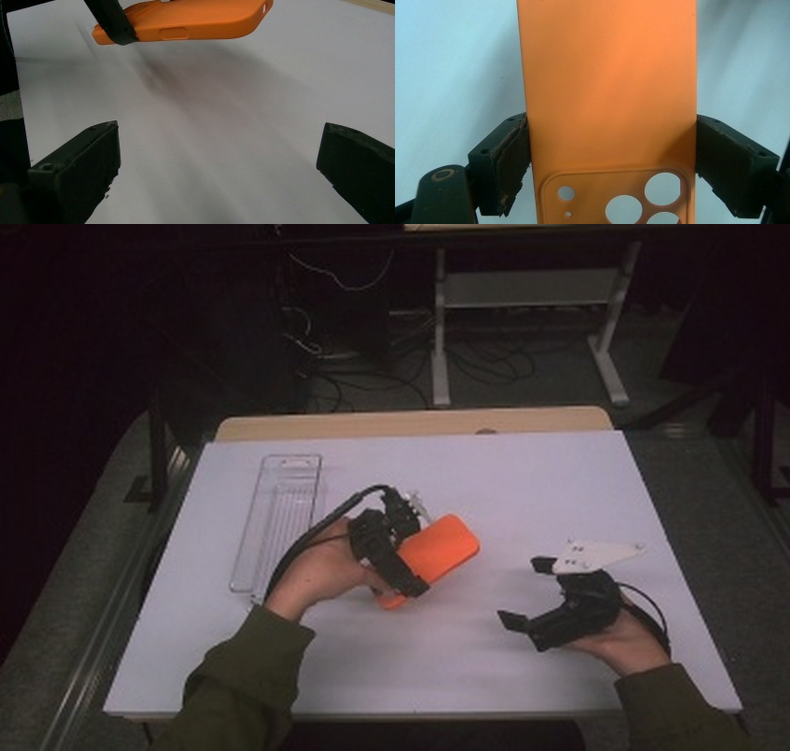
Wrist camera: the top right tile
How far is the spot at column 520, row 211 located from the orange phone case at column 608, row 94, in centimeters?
Approximately 14.0 cm.
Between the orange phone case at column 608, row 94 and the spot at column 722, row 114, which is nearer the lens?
The orange phone case at column 608, row 94.
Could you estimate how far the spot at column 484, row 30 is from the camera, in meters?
Approximately 0.178 m.
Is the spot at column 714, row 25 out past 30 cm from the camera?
No.
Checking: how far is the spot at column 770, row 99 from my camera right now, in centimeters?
Approximately 18.8 cm.
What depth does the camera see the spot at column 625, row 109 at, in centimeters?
Approximately 7.9 cm.
